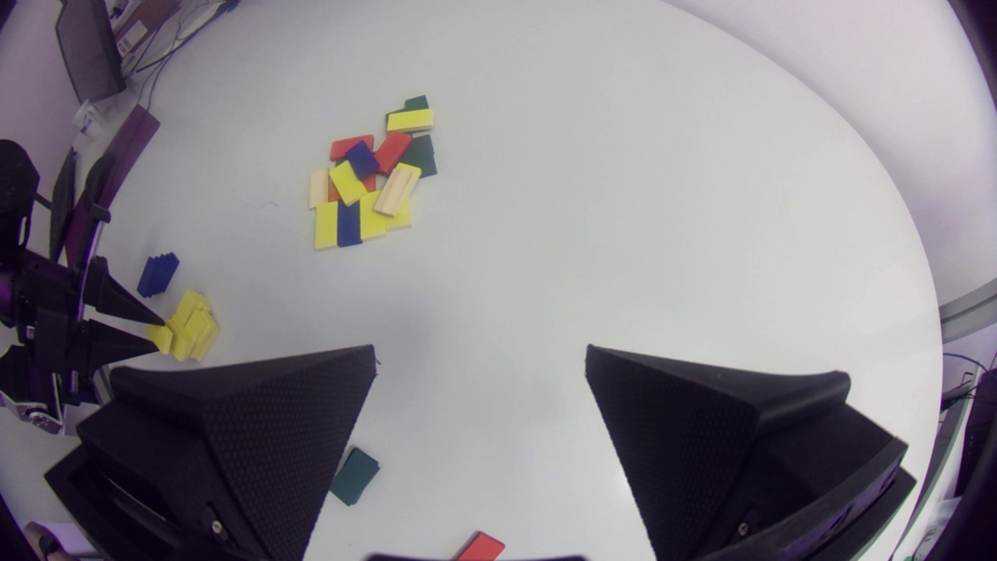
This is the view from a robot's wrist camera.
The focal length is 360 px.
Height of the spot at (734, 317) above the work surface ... 0.000 m.
